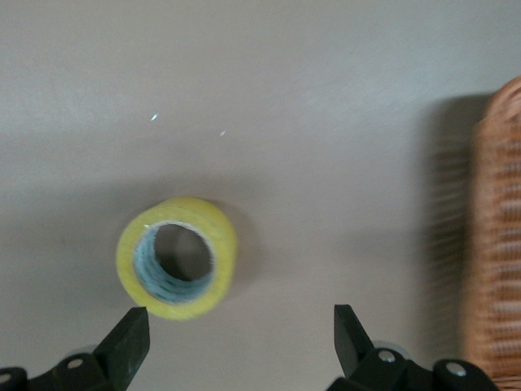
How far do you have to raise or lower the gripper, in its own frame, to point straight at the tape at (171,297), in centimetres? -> You'd move 5.3 centimetres down.
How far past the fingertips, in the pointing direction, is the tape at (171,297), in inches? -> 5.3 inches along the approach axis.
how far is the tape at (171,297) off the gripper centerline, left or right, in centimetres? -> Roughly 7.6 centimetres to the left.
